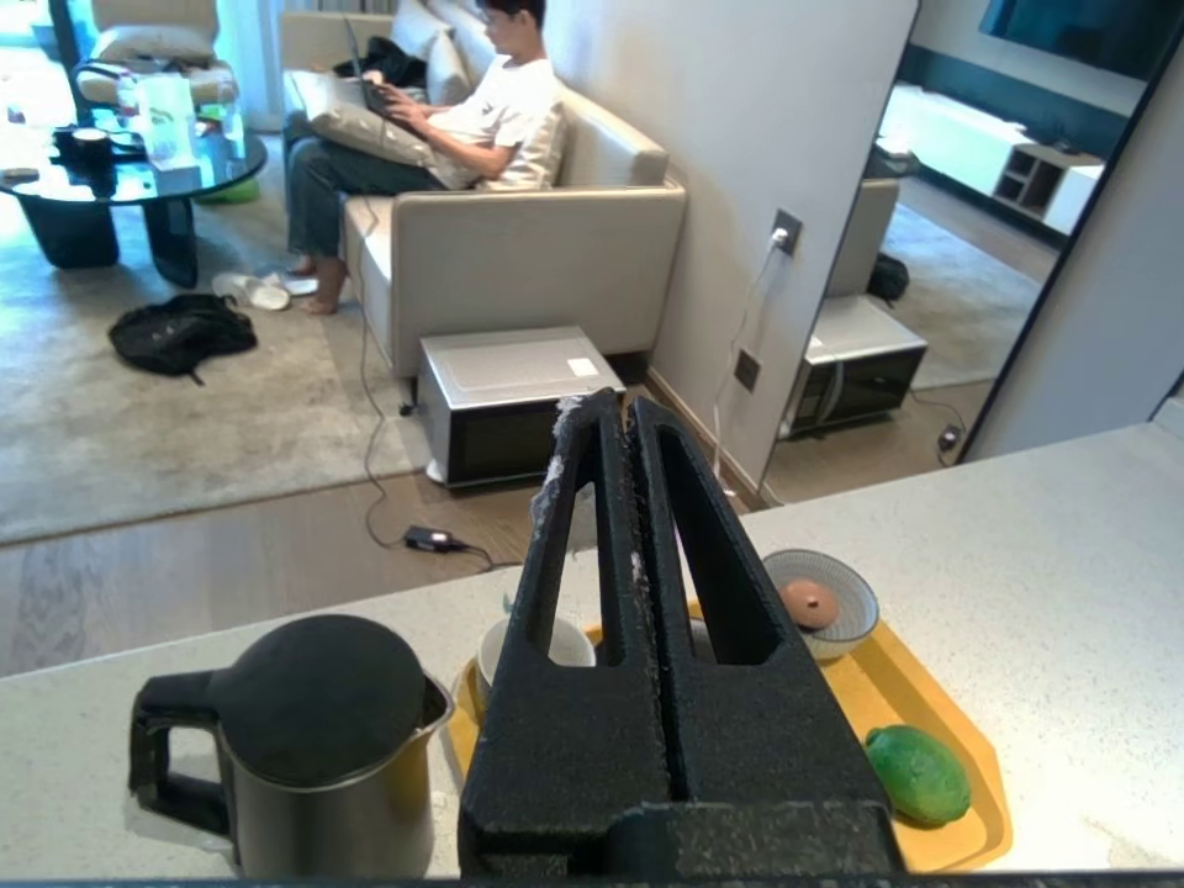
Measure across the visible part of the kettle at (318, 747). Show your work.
Real span ≈ 16.9 cm
Opposite edges: (130, 747), (426, 747)
Span in pixels = 426 - 130 = 296 px
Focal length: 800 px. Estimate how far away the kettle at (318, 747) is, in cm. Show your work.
Depth = focal length * real span / span in pixels = 800 * 16.9 / 296 = 45.7 cm
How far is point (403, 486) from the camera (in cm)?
218.7
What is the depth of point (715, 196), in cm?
219.1
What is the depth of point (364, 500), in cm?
212.7
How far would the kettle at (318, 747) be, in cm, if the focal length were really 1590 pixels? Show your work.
Depth = focal length * real span / span in pixels = 1590 * 16.9 / 296 = 90.8 cm
